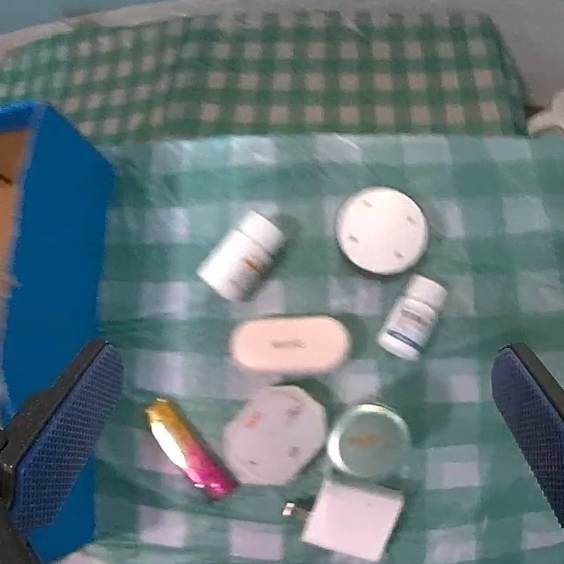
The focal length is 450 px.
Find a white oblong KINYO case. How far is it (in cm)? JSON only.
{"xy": [311, 345], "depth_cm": 26.7}
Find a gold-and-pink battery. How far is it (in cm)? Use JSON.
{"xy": [170, 430], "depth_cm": 27.0}
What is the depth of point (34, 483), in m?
0.063
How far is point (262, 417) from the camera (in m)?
0.260
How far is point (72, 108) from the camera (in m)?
0.836
